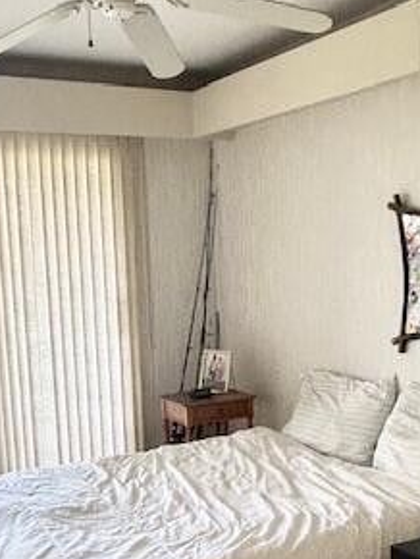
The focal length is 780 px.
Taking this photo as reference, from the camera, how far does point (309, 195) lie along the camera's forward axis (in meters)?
4.42

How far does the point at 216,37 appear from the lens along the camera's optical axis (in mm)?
4301

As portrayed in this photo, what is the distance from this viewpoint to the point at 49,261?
472 cm

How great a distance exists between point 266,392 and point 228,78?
1865mm

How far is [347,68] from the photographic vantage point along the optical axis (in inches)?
148

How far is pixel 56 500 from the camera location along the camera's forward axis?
3.15m

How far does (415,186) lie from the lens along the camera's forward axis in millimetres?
3710

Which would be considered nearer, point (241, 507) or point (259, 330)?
point (241, 507)

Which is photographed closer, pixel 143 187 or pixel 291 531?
pixel 291 531

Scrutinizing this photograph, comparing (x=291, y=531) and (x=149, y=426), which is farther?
(x=149, y=426)

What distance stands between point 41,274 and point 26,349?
46 cm

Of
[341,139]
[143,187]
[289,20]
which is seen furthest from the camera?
[143,187]

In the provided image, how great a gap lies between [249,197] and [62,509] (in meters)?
2.52

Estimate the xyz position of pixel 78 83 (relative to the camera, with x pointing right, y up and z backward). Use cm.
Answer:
(-75, 109, -461)

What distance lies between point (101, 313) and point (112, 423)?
0.70 m

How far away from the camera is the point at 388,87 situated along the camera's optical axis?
12.8 feet

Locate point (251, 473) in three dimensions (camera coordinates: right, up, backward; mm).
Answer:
(190, -882, -3461)

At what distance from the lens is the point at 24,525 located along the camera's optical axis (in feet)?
9.34

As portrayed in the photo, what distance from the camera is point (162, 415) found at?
4.98 m

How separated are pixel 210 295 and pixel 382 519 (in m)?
2.69

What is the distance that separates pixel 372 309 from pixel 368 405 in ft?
1.72

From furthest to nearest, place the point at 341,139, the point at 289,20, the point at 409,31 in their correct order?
the point at 341,139, the point at 409,31, the point at 289,20

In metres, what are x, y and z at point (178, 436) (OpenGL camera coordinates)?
(-0.20, -0.98, -4.77)
